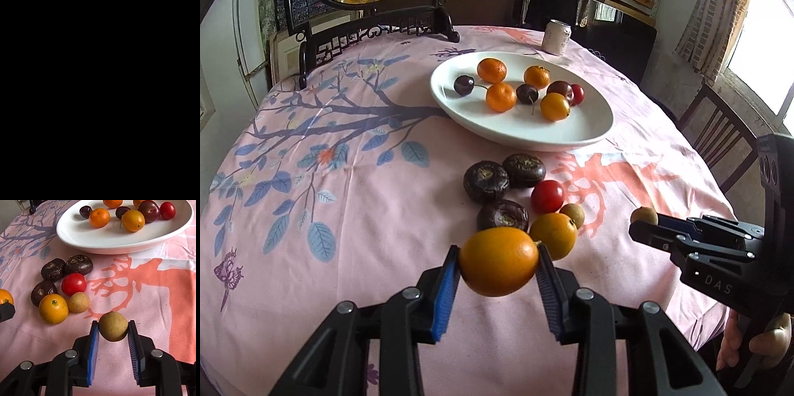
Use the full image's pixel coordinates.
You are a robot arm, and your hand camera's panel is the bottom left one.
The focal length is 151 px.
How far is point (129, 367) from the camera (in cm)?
12.8
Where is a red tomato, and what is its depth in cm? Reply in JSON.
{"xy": [74, 284], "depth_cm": 17.7}
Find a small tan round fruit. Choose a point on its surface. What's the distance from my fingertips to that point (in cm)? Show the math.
Where the fingertips would meet: pixel (115, 328), depth ≈ 12.9 cm
Small tan round fruit: pixel (113, 326), depth ≈ 10.7 cm
Forward = object depth - fingertip depth = 10.7 - 12.9 = -2.2 cm
Right of the fingertips ≈ -0.2 cm
Down from the fingertips ≈ -0.8 cm
Straight-line distance = √(forward² + right² + down²) = √((-2.2)² + (-0.2)² + (-0.8)²) = 2.3 cm
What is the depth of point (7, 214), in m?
1.058
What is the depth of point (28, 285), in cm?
22.9
